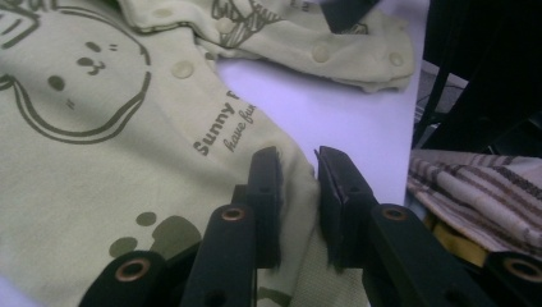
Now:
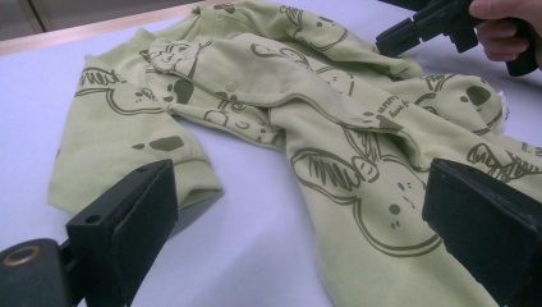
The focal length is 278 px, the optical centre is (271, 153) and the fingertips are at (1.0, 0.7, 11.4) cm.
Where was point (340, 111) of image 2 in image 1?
out of view
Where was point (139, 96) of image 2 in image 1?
out of view
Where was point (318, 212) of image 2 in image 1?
out of view
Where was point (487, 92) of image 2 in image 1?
out of view
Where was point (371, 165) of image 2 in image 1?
[21, 16]
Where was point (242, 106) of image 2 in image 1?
out of view
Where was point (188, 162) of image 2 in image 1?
out of view
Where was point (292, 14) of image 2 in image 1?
out of view
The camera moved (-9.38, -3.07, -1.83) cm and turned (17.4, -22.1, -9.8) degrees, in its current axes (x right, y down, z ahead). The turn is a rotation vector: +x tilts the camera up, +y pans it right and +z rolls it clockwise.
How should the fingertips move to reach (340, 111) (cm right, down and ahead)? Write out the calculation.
Same point in image 1: out of view, so can't triangulate
Depth by eye ≈ 17.4 cm
Right of the camera = (x - centre x) · depth / focal length = (340 - 271) · 17.4 / 278 = 4.3 cm
Down from the camera = (y - centre y) · depth / focal length = (111 - 153) · 17.4 / 278 = -2.6 cm
Offset = (right, down, depth) - fingertips = (4.3, -2.6, 17.4) - (1.0, 0.7, 11.4) = (3.3, -3.3, 6.0) cm
Between the fingers? no
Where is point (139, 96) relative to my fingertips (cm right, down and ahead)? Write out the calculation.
Same point in image 1: out of view, so can't triangulate
Depth by eye ≈ 21.0 cm
Right of the camera = (x - centre x) · depth / focal length = (139 - 271) · 21.0 / 278 = -10.0 cm
Down from the camera = (y - centre y) · depth / focal length = (96 - 153) · 21.0 / 278 = -4.3 cm
Offset = (right, down, depth) - fingertips = (-10.0, -4.3, 21.0) - (1.0, 0.7, 11.4) = (-11.0, -5.0, 9.6) cm
Between the fingers? no
